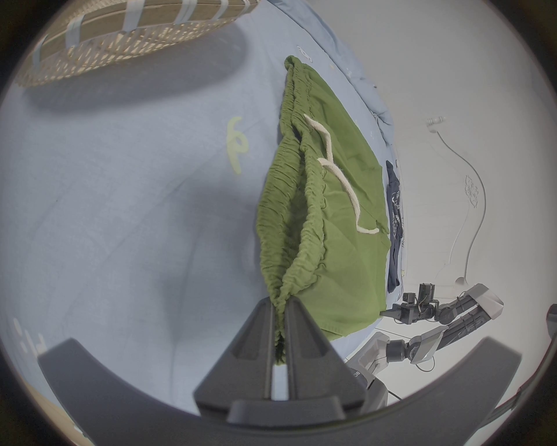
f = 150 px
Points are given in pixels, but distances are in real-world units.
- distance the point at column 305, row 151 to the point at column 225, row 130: 7.5 cm
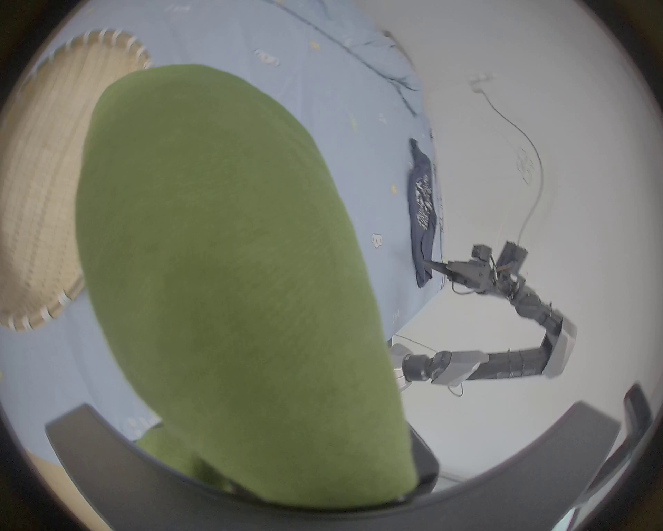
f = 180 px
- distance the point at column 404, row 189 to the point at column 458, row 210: 60.8 cm
